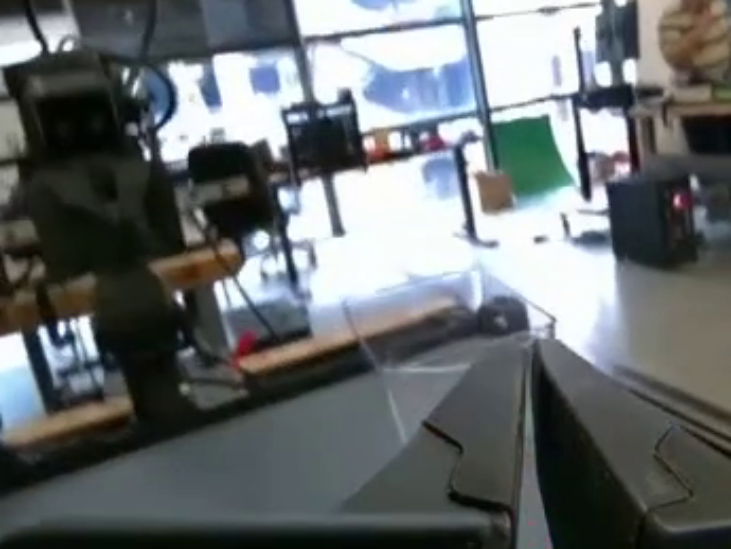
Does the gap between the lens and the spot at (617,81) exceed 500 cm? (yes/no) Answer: No.
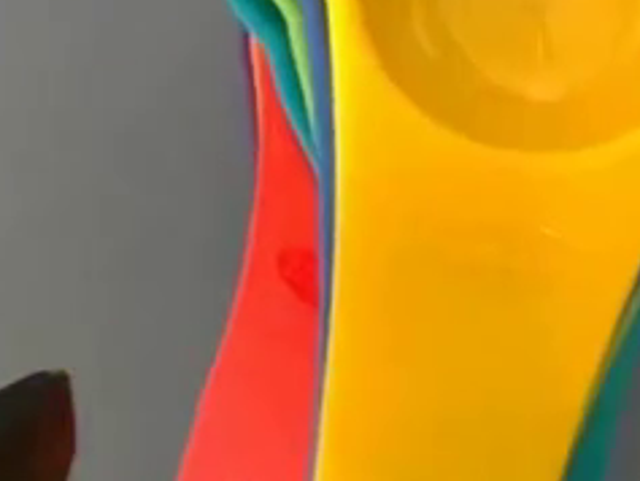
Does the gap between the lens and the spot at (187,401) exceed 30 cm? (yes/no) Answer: No.
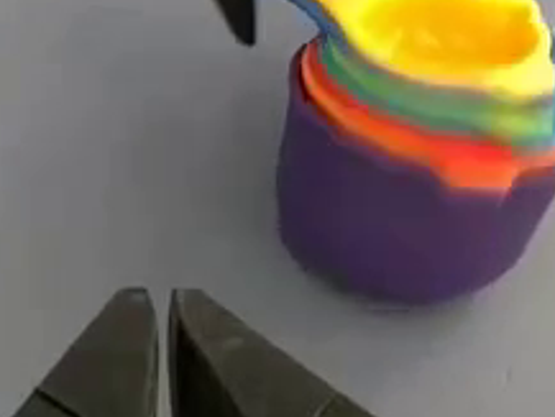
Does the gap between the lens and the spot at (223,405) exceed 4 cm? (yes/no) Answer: Yes.
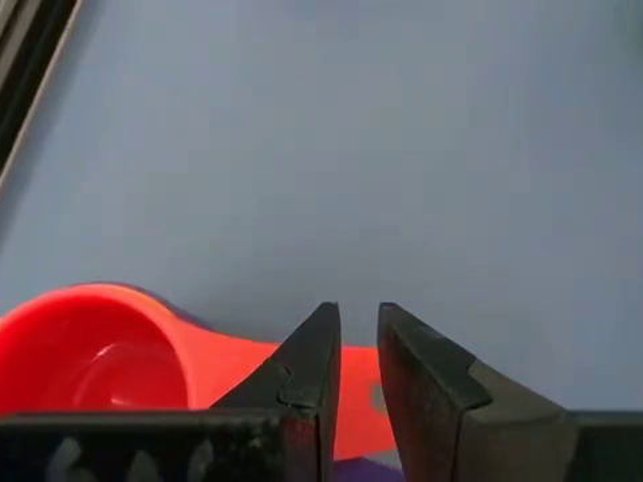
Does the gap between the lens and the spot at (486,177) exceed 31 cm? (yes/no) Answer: No.
